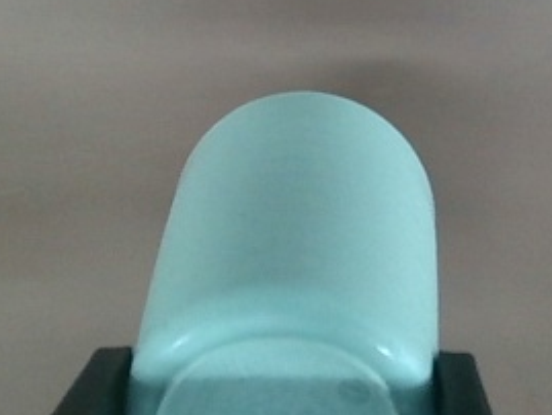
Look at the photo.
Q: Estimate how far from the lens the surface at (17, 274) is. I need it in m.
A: Roughly 0.405 m.
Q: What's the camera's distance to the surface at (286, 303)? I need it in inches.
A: Depth: 5.5 in.
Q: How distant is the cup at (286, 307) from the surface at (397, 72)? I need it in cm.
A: I'd say 23.0 cm.
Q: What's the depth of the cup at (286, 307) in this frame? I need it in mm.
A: I'd estimate 139 mm.
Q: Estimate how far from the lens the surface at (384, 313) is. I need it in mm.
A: I'd say 143 mm.
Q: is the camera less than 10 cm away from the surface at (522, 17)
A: No
